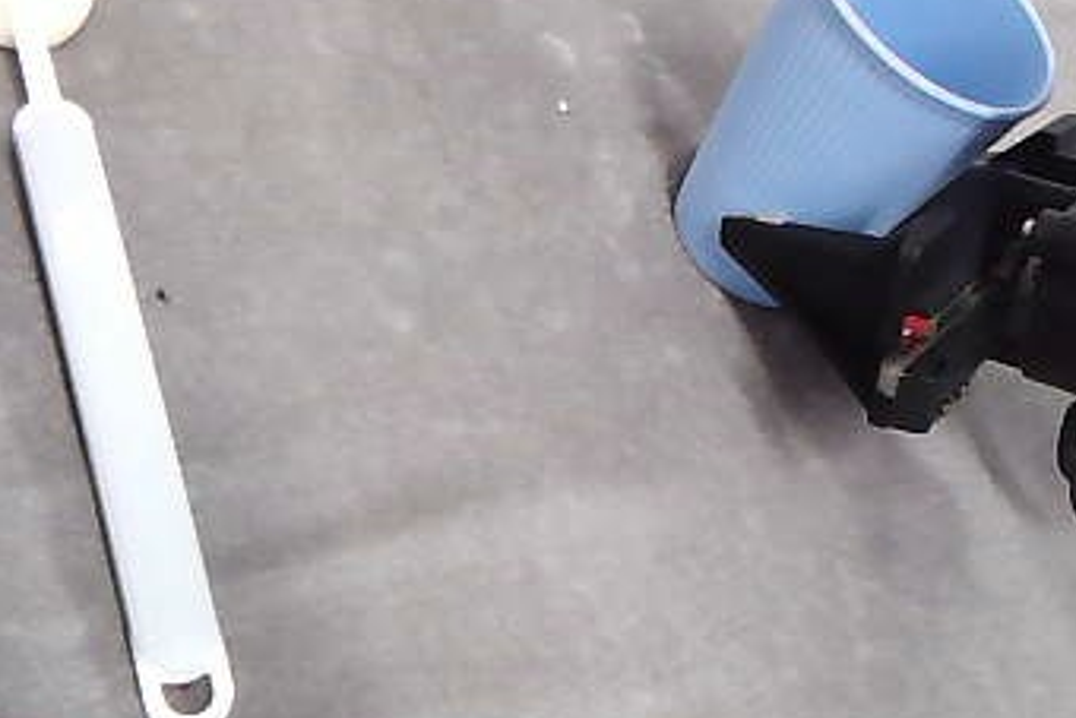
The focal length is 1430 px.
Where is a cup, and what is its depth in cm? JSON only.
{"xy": [881, 64], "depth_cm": 35.8}
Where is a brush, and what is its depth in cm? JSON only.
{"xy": [102, 374], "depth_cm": 33.3}
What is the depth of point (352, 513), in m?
0.363
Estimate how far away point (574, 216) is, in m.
0.453
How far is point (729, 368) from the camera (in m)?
0.451
